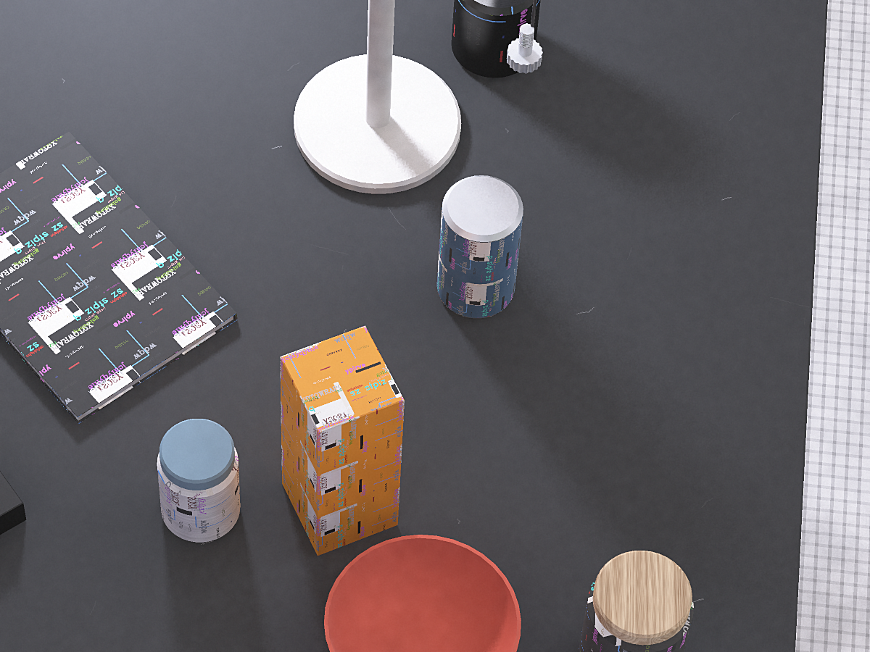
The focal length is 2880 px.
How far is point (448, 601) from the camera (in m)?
2.263
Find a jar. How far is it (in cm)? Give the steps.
Pixel: (638, 605)
Endpoints: (587, 601), (692, 601)
Span in pixels = 692 - 587 = 105 px
Physical span ≈ 7.9 cm
Depth = focal length · physical span / span in pixels = 2880 · 7.9 / 105 = 216.7 cm
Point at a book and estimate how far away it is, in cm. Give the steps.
Pixel: (93, 282)
Endpoints: (8, 342), (149, 219)
Span in pixels = √((149 - 8)² + (342 - 219)²) = 187 px
Physical span ≈ 16.5 cm
Depth = focal length · physical span / span in pixels = 2880 · 16.5 / 187 = 254.1 cm
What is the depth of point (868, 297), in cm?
356.6
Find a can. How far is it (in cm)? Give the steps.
Pixel: (479, 246)
Endpoints: (440, 243), (518, 250)
Span in pixels = √((518 - 440)² + (250 - 243)²) = 78 px
Physical span ≈ 6.4 cm
Depth = focal length · physical span / span in pixels = 2880 · 6.4 / 78 = 236.3 cm
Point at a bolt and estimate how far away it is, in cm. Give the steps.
Pixel: (524, 51)
Endpoints: (508, 48), (541, 48)
Span in pixels = 541 - 508 = 33 px
Physical span ≈ 2.7 cm
Depth = focal length · physical span / span in pixels = 2880 · 2.7 / 33 = 235.6 cm
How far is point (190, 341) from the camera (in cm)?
238.0
